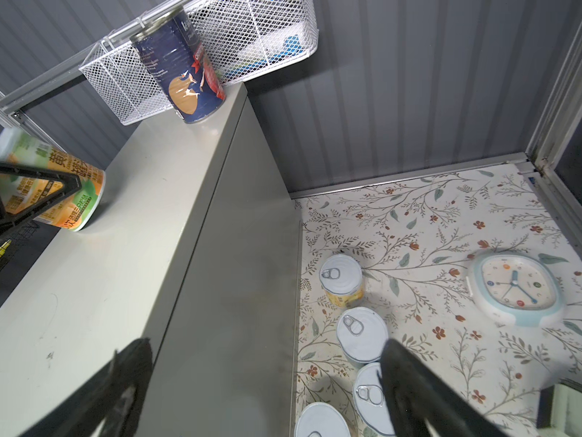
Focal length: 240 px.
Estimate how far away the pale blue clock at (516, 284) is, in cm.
34.8
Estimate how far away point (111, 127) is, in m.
0.67
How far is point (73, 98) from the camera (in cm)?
61.5
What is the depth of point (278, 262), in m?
0.42
